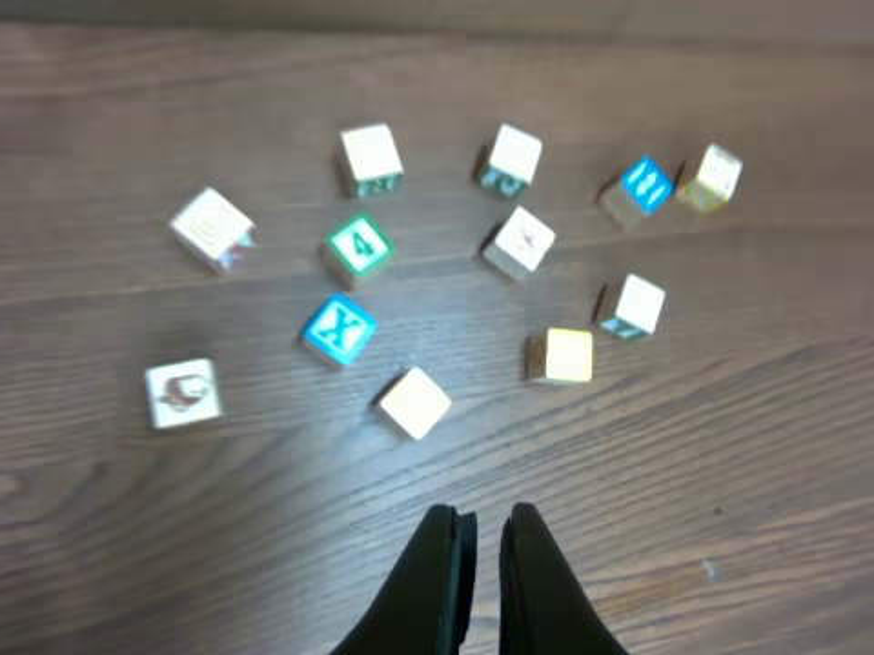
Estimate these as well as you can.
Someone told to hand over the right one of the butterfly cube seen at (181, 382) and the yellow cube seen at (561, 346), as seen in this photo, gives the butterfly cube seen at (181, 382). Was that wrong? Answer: yes
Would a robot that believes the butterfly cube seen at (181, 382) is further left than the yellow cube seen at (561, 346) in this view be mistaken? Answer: no
